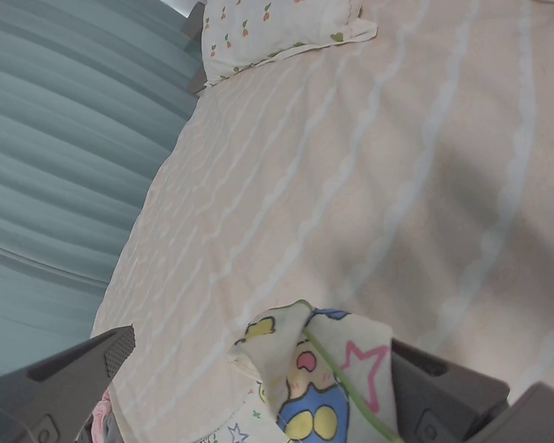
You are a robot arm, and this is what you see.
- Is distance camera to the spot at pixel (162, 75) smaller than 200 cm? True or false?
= true
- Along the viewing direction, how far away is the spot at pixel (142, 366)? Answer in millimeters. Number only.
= 369
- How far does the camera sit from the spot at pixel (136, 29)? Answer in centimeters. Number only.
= 74.3
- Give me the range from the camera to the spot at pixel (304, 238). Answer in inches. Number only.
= 9.0
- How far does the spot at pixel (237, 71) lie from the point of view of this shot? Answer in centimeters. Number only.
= 57.7
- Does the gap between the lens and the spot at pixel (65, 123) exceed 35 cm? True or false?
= true
